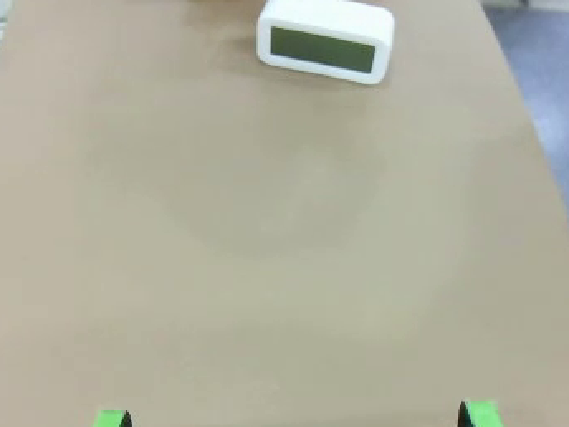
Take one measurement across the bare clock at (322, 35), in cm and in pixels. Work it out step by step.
True span ≈ 13.5 cm
Edge pixels: (259, 22), (390, 49)
Apparent span = √((390 − 259)² + (49 − 22)²) = 134 px
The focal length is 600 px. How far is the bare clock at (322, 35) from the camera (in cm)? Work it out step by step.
Distance from the camera = focal length × true span / apparent span = 600 × 13.5 / 134 = 60.4 cm
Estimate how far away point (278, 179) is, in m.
0.560
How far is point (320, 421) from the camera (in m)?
0.454
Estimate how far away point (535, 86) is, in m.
1.930
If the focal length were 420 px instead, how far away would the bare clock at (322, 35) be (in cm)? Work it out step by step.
Distance from the camera = focal length × true span / apparent span = 420 × 13.5 / 134 = 42.3 cm
